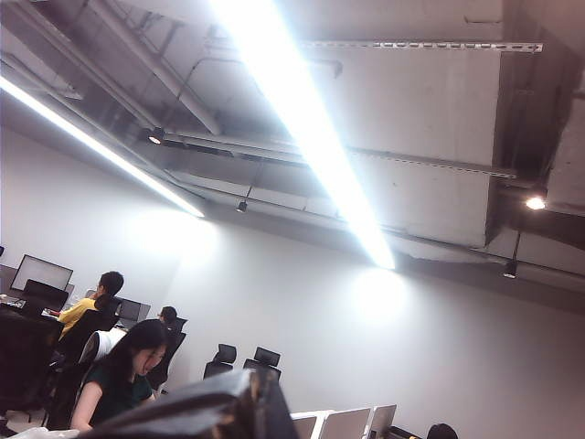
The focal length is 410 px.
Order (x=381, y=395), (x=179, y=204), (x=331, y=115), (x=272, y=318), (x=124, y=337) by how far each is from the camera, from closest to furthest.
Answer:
1. (x=124, y=337)
2. (x=331, y=115)
3. (x=381, y=395)
4. (x=272, y=318)
5. (x=179, y=204)

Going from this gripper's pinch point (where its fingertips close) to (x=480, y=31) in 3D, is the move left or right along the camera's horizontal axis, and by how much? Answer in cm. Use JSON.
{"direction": "right", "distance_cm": 73.8}

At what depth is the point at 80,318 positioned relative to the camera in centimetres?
341.5

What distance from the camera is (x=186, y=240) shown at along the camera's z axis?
6.58m

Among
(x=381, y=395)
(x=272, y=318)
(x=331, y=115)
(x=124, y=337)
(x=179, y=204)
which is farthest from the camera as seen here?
(x=179, y=204)

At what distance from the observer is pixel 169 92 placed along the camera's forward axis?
478.9 cm

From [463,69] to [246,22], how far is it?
1.03 m

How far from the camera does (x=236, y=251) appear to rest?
6096mm

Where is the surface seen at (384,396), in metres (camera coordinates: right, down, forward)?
(0.942, 1.972, 4.673)

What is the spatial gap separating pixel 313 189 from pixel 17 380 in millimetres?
3365

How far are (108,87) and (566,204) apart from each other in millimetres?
4769

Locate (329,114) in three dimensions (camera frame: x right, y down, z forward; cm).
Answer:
(18.5, -67.1, 262.5)

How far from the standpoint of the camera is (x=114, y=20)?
11.506 ft

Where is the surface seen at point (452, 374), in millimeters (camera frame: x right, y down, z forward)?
(1679, 1693, 4589)

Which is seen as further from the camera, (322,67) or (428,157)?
(428,157)

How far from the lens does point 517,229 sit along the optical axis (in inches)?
155.47

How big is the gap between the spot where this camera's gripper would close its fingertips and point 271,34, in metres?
2.05

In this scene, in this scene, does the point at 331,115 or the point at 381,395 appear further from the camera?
the point at 381,395

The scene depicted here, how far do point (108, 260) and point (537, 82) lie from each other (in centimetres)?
513.0

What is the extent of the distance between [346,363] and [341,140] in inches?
120.70

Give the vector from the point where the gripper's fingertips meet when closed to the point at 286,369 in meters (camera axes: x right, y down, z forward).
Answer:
(-0.160, 1.793, 5.002)

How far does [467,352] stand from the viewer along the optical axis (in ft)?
15.26

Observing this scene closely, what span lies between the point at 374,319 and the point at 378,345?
11.99 inches

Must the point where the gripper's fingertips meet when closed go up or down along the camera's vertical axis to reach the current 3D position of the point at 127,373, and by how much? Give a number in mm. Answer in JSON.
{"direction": "down", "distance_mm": 702}

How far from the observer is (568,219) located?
3825mm

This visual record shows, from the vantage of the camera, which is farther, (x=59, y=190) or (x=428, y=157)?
(x=59, y=190)

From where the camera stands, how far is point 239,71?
12.869ft
